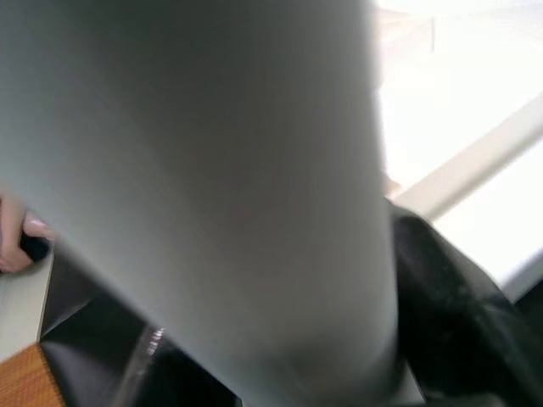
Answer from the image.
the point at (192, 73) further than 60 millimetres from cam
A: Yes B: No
B
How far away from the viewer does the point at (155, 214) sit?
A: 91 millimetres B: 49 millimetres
B
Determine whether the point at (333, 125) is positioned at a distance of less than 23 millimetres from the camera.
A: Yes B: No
B
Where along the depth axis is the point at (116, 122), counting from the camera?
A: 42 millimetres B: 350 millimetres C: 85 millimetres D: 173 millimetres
A
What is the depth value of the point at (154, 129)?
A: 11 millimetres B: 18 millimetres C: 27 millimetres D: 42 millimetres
D
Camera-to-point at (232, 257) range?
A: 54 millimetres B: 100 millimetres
A
